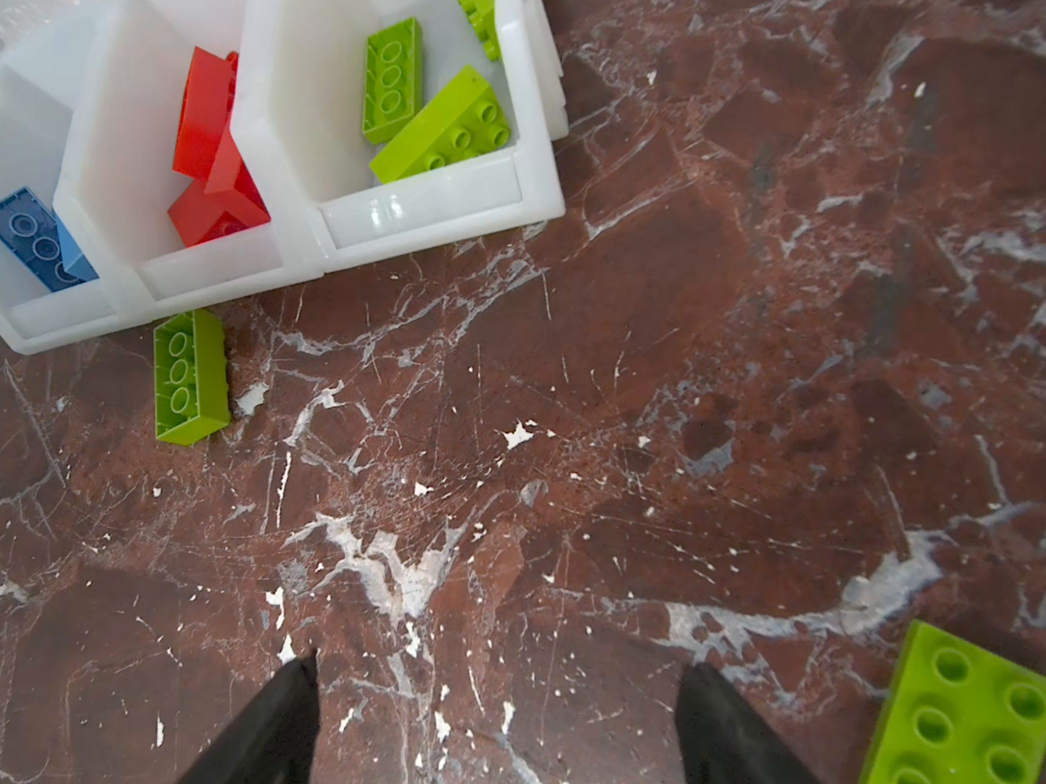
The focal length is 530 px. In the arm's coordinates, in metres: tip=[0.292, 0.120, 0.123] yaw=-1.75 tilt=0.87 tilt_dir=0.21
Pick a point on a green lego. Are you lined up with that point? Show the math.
Green lego: pixel (969, 714)
Where the gripper would land if it went straight down: (612, 626)
Offset right in the picture ~ 0.097 m
Offset up in the picture ~ -0.017 m
Picture right, in the arm's axes = (cos(yaw), sin(yaw)) = (cos(-1.75), sin(-1.75)) = (-0.178, -0.984)
Picture up, in the arm's axes = (-sin(yaw), cos(yaw)) = (0.984, -0.178)
Move = offset right * picture right + offset up * picture up = 0.097 * (-0.178, -0.984) + (-0.017) * (0.984, -0.178) = (-0.034, -0.092) m
New position = tip + move = (0.292, 0.120) + (-0.034, -0.092) = (0.258, 0.028) m
Length of the move = sqrt((-0.034)**2 + (-0.092)**2) = 0.098 m
Lined up (within 0.02 m)? 0.098 >= 0.02, so no
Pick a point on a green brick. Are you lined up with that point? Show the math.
Green brick: pixel (459, 129)
Where the gripper would land if it went straight down: (612, 626)
Offset right in the picture ~ -0.047 m
Offset up in the picture ~ 0.196 m
Picture right, in the arm's axes = (cos(yaw), sin(yaw)) = (cos(-1.75), sin(-1.75)) = (-0.178, -0.984)
Picture up, in the arm's axes = (-sin(yaw), cos(yaw)) = (0.984, -0.178)
Move = offset right * picture right + offset up * picture up = -0.047 * (-0.178, -0.984) + 0.196 * (0.984, -0.178) = (0.201, 0.011) m
New position = tip + move = (0.292, 0.120) + (0.201, 0.011) = (0.493, 0.131) m
Length of the move = sqrt(0.201**2 + 0.011**2) = 0.201 m
Lined up (within 0.02 m)? 0.201 >= 0.02, so no
